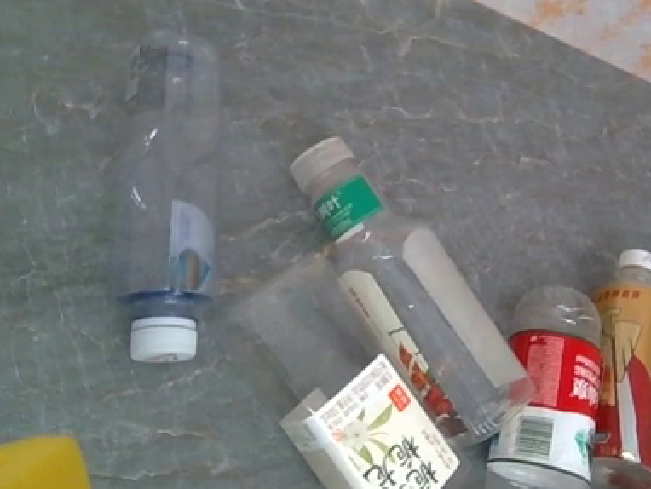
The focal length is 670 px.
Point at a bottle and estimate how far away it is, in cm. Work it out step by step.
Pixel: (172, 96)
Edge pixels: (163, 362), (171, 33)
Apparent size = sqrt((171 - 163)**2 + (362 - 33)**2) = 329 px
Physical size ~ 18.1 cm
Depth = focal length * physical size / apparent size = 670 * 18.1 / 329 = 36.9 cm
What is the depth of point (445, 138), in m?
0.54
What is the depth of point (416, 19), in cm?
56.4
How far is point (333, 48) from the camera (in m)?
0.50
